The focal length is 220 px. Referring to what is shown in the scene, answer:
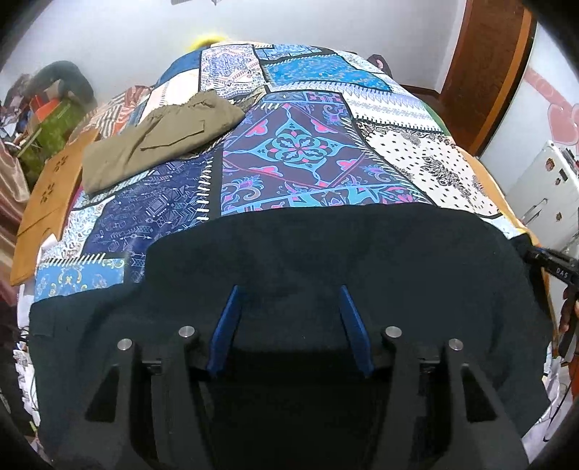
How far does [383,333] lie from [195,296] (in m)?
0.109

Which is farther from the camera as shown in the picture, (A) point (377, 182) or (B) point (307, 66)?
(B) point (307, 66)

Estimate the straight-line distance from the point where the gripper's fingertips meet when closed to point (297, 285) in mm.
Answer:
7

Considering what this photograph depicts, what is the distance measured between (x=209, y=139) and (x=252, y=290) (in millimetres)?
281

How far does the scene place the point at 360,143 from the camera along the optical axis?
0.288 meters

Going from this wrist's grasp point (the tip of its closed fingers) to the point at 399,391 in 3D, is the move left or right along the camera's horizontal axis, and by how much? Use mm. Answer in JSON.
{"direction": "right", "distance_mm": 31}

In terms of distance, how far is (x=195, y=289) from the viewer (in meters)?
0.130

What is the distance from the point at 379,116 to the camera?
0.333 metres

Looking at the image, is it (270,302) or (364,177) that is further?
(364,177)

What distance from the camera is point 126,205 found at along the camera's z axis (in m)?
0.245

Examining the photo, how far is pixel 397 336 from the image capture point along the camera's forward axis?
69 millimetres

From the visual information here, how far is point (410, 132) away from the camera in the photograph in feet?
1.090

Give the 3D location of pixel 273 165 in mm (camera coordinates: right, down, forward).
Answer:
(-18, -75, 238)

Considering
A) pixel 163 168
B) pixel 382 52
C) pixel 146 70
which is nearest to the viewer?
pixel 163 168

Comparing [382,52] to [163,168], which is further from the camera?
[382,52]

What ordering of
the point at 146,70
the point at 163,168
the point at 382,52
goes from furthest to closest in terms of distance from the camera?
1. the point at 382,52
2. the point at 146,70
3. the point at 163,168

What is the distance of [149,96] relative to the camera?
0.468 m

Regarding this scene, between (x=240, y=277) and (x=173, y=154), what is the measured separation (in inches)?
10.85

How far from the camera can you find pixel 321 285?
0.128 metres

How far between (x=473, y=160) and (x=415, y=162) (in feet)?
0.678

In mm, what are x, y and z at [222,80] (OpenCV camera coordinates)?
(-176, -391, 453)

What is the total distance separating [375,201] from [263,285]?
4.66 inches

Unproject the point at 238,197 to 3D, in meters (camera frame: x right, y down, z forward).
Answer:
(-0.047, -0.032, 0.194)

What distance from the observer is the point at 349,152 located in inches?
10.44

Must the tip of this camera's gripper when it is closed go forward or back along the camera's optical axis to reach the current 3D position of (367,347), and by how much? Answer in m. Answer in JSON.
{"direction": "back", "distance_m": 0.060}

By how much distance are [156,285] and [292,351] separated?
0.346 feet

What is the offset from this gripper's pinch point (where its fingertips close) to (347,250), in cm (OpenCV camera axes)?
(3.7, -2.4, 0.9)
